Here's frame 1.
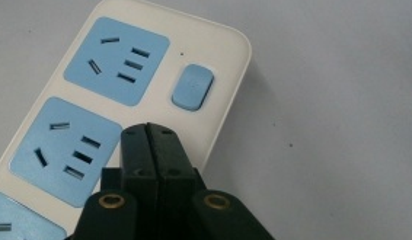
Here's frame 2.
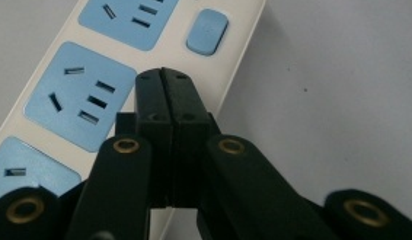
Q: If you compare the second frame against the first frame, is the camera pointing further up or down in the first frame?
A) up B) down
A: A) up
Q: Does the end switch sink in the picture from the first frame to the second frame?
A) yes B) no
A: B) no
